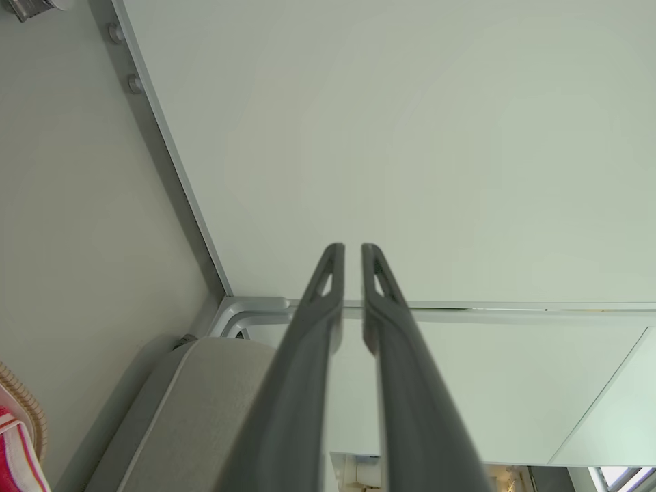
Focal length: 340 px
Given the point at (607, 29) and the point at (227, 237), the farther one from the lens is the point at (227, 237).
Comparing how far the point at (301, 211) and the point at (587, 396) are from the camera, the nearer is the point at (301, 211).
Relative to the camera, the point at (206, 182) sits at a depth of 73.7 cm.
